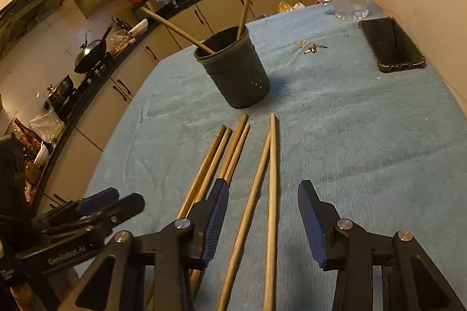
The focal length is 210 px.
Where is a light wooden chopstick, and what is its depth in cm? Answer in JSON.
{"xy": [254, 190], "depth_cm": 21.0}
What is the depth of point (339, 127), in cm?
22.4
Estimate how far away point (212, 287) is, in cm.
15.7
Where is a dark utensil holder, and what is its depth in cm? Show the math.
Position in the image: (237, 73)
Opposite edges: (212, 79), (259, 58)
Span in pixels = √((259 − 212)² + (79 − 58)²) = 51 px
Real span ≈ 7.0 cm
Distance from the camera = focal length × real span ÷ span in pixels = 210 × 7.0 ÷ 51 = 28.8 cm
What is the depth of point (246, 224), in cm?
19.1
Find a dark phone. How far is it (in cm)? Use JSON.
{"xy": [396, 53], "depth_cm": 24.9}
